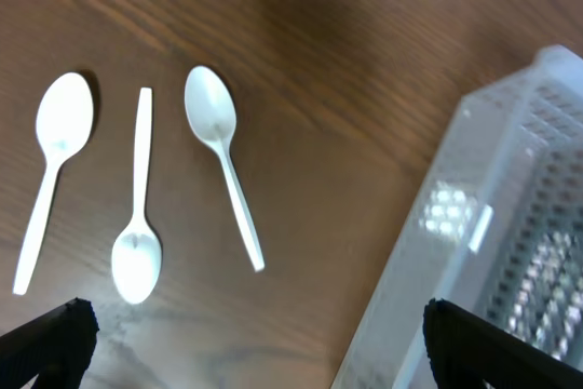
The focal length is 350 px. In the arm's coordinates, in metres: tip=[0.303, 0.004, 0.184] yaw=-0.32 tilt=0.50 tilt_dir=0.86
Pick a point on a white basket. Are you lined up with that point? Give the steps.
White basket: pixel (485, 189)
Where the gripper would land: (206, 237)
Offset right in the picture ~ 0.183 m
Offset up in the picture ~ 0.040 m
Picture right, in the arm's axes = (cos(yaw), sin(yaw)) = (cos(-0.32), sin(-0.32)) = (0.949, -0.315)
Picture up, in the arm's axes = (-sin(yaw), cos(yaw)) = (0.315, 0.949)
Move = offset right * picture right + offset up * picture up = 0.183 * (0.949, -0.315) + 0.040 * (0.315, 0.949) = (0.186, -0.020) m
New position = tip + move = (0.303, 0.004) + (0.186, -0.020) = (0.489, -0.016) m
Distance to move = sqrt(0.186**2 + (-0.020)**2) = 0.187 m
Lined up (within 0.02 m)? 0.187 >= 0.02, so no
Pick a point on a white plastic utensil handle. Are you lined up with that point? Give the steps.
White plastic utensil handle: pixel (34, 236)
Where the gripper would land: (206, 237)
Offset right in the picture ~ -0.129 m
Offset up in the picture ~ 0.001 m
Picture right, in the arm's axes = (cos(yaw), sin(yaw)) = (cos(-0.32), sin(-0.32)) = (0.949, -0.315)
Picture up, in the arm's axes = (-sin(yaw), cos(yaw)) = (0.315, 0.949)
Move = offset right * picture right + offset up * picture up = -0.129 * (0.949, -0.315) + 0.001 * (0.315, 0.949) = (-0.122, 0.042) m
New position = tip + move = (0.303, 0.004) + (-0.122, 0.042) = (0.181, 0.046) m
Distance to move = sqrt((-0.122)**2 + 0.042**2) = 0.129 m
Lined up (within 0.02 m)? 0.129 >= 0.02, so no
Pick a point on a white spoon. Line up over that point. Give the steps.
White spoon: pixel (208, 104)
Where the gripper would land: (206, 237)
Offset right in the picture ~ 0.000 m
Offset up in the picture ~ 0.106 m
Picture right, in the arm's axes = (cos(yaw), sin(yaw)) = (cos(-0.32), sin(-0.32)) = (0.949, -0.315)
Picture up, in the arm's axes = (-sin(yaw), cos(yaw)) = (0.315, 0.949)
Move = offset right * picture right + offset up * picture up = 0.000 * (0.949, -0.315) + 0.106 * (0.315, 0.949) = (0.033, 0.101) m
New position = tip + move = (0.303, 0.004) + (0.033, 0.101) = (0.336, 0.105) m
Distance to move = sqrt(0.033**2 + 0.101**2) = 0.106 m
Lined up before moving (within 0.02 m)? 0.106 >= 0.02, so no
